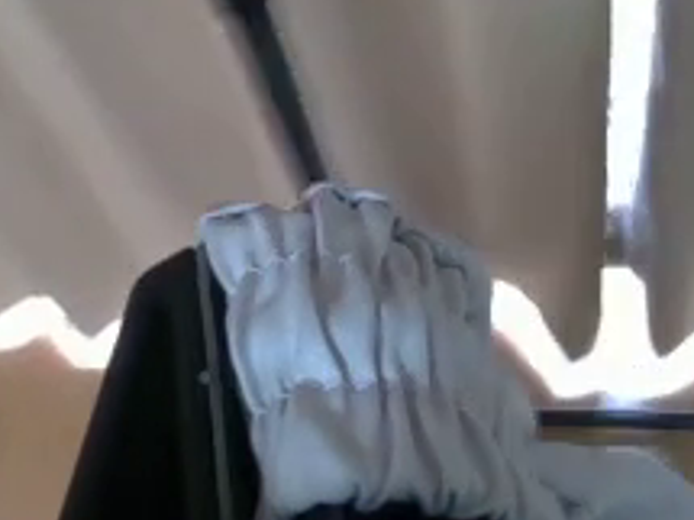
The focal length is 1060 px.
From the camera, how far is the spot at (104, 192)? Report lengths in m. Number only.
1.025
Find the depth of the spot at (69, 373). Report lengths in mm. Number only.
1311
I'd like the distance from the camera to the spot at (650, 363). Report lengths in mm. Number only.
1137
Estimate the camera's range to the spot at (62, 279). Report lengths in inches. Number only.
47.6
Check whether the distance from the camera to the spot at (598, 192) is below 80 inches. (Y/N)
Y.
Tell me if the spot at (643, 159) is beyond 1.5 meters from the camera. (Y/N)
N.
